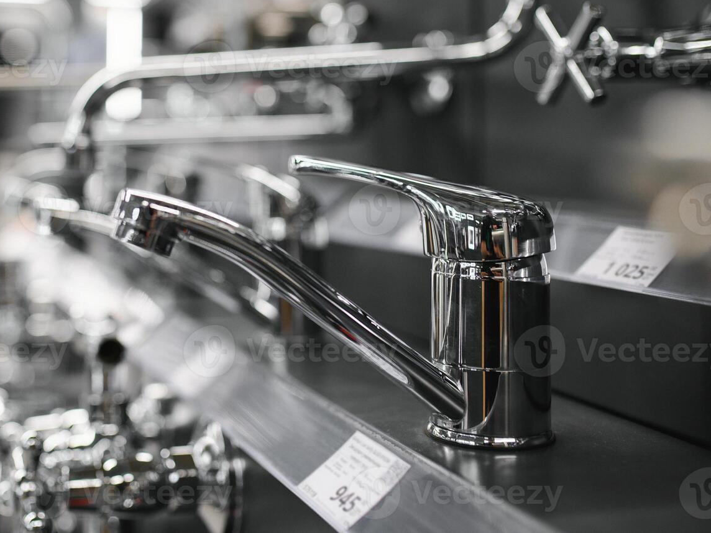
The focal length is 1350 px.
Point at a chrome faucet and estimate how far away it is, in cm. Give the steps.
Pixel: (460, 296)
Edge pixels: (127, 190), (548, 351)
Apparent size = √((548 − 127)² + (351 − 190)²) = 451 px
True size ≈ 17.3 cm
Distance from the camera = focal length × true size / apparent size = 1350 × 17.3 / 451 = 51.8 cm
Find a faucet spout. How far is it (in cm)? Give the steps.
Pixel: (288, 282)
Edge pixels: (120, 192), (464, 403)
Apparent size = √((464 − 120)² + (403 − 192)²) = 404 px
True size ≈ 15.6 cm
Distance from the camera = focal length × true size / apparent size = 1350 × 15.6 / 404 = 52.1 cm
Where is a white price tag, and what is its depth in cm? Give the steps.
Pixel: (355, 482)
Edge pixels: (312, 504), (401, 459)
Apparent size = √((401 − 312)² + (504 − 459)²) = 100 px
True size ≈ 3.9 cm
Distance from the camera = focal length × true size / apparent size = 1350 × 3.9 / 100 = 52.6 cm
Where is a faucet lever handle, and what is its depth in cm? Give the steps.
Pixel: (455, 214)
Edge pixels: (291, 159), (554, 246)
Apparent size = √((554 − 291)² + (246 − 159)²) = 277 px
True size ≈ 10.4 cm
Distance from the camera = focal length × true size / apparent size = 1350 × 10.4 / 277 = 50.7 cm
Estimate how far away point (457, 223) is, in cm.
50.7
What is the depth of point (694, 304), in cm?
51.8
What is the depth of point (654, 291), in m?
0.539
